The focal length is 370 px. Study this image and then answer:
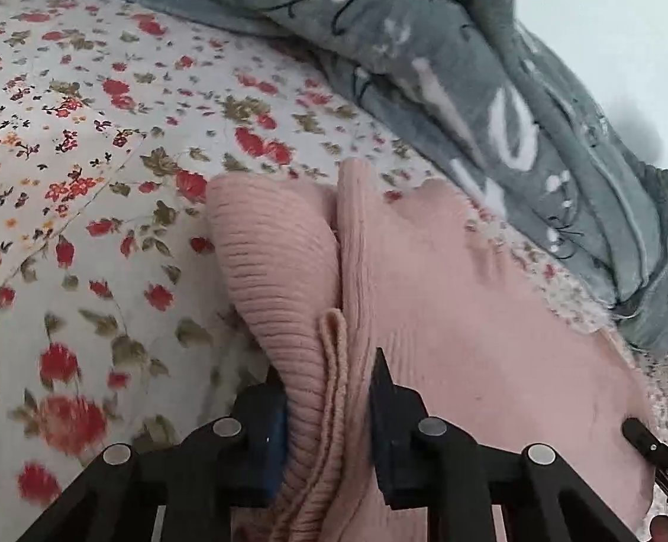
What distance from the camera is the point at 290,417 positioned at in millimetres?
95

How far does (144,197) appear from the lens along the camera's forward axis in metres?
0.14

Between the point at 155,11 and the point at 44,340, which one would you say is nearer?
the point at 44,340

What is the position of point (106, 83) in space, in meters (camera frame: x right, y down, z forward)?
(-0.134, -0.110, 0.163)

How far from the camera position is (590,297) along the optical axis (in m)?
0.47

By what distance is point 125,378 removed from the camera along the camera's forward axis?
10.2 cm

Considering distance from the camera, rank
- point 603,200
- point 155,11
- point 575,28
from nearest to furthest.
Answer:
point 155,11
point 603,200
point 575,28

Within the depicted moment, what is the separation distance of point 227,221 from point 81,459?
0.09 m

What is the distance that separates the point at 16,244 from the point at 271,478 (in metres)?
0.12

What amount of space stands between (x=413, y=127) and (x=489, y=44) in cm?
12.6

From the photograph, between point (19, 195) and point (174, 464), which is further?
point (19, 195)

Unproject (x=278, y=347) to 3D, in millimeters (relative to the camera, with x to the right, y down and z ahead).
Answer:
(-16, 23, 106)

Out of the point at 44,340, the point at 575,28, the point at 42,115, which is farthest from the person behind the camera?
the point at 575,28

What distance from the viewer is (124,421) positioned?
95 millimetres

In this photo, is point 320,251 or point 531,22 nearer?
point 320,251

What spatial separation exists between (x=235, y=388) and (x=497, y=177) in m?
0.34

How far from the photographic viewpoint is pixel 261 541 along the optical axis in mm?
87

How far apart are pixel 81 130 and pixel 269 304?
0.422 ft

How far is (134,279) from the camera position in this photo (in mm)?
122

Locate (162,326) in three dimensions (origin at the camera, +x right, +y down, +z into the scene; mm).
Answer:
(-62, 20, 121)

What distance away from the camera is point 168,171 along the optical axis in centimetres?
15.8

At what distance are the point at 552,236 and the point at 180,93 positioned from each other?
441 millimetres

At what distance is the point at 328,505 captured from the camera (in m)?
0.09
